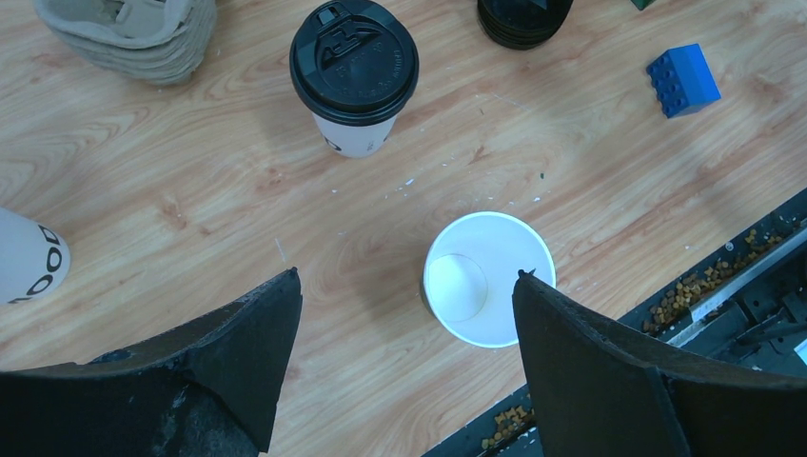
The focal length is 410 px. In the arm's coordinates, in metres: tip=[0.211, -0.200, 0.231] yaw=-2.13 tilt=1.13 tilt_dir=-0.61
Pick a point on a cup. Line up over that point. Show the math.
Cup: pixel (34, 252)
Going straight down, the gripper lands at: (379, 311)
Offset right in the image ≈ -0.251 m
Offset up in the image ≈ 0.034 m
Image right, in the arm's axes = (cos(yaw), sin(yaw)) = (cos(-2.13), sin(-2.13)) = (-0.531, -0.848)
Image up, in the arm's axes = (-sin(yaw), cos(yaw)) = (0.848, -0.531)
Move = offset right * image right + offset up * image up = -0.251 * (-0.531, -0.848) + 0.034 * (0.848, -0.531) = (0.162, 0.195) m
Goal = tip + move = (0.211, -0.200) + (0.162, 0.195) = (0.373, -0.005) m
Length of the move = sqrt(0.162^2 + 0.195^2) = 0.254 m
Lined up to begin with (within 0.02 m)? 0.254 >= 0.02, so no
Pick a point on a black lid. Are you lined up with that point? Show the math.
Black lid: pixel (354, 64)
Going straight down, the gripper lands at: (379, 311)
Offset right in the image ≈ -0.027 m
Offset up in the image ≈ 0.158 m
Image right, in the arm's axes = (cos(yaw), sin(yaw)) = (cos(-2.13), sin(-2.13)) = (-0.531, -0.848)
Image up, in the arm's axes = (-sin(yaw), cos(yaw)) = (0.848, -0.531)
Move = offset right * image right + offset up * image up = -0.027 * (-0.531, -0.848) + 0.158 * (0.848, -0.531) = (0.148, -0.061) m
Goal = tip + move = (0.211, -0.200) + (0.148, -0.061) = (0.359, -0.261) m
Length of the move = sqrt(0.148^2 + (-0.061)^2) = 0.160 m
Lined up (within 0.02 m)? 0.160 >= 0.02, so no
